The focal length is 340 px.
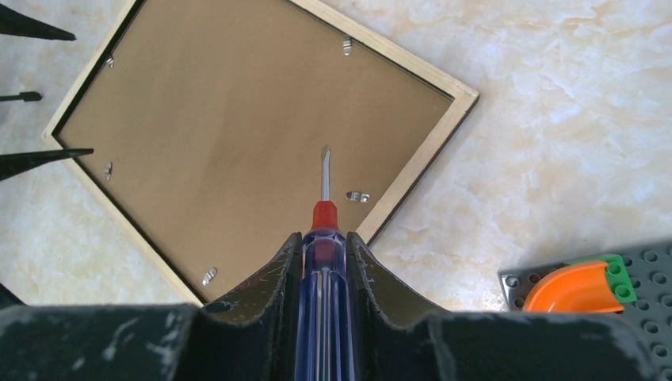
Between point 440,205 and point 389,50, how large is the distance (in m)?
0.155

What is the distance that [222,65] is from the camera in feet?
1.311

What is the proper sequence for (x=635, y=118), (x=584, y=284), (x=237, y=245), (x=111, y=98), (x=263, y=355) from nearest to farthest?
(x=263, y=355) < (x=584, y=284) < (x=635, y=118) < (x=237, y=245) < (x=111, y=98)

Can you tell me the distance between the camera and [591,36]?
0.949 ft

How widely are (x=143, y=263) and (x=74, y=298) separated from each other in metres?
0.120

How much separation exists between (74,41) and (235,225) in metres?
0.393

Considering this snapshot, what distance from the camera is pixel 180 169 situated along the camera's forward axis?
0.400 m

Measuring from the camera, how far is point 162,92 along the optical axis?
0.425 meters

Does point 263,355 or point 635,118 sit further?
point 635,118

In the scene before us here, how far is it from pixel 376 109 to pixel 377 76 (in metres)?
0.034

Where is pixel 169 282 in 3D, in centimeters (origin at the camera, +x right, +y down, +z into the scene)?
(-18.4, 9.9, 37.8)

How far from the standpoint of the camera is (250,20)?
39.6cm

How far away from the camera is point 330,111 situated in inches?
13.55

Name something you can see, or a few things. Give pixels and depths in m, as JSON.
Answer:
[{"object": "screwdriver", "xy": [323, 269], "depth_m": 0.130}]

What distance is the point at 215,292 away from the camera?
14.14 inches

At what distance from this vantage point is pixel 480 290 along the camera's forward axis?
292 millimetres

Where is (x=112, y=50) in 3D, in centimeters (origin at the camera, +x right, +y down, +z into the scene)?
(-30.6, -19.4, 46.2)

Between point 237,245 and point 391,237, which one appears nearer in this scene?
point 391,237
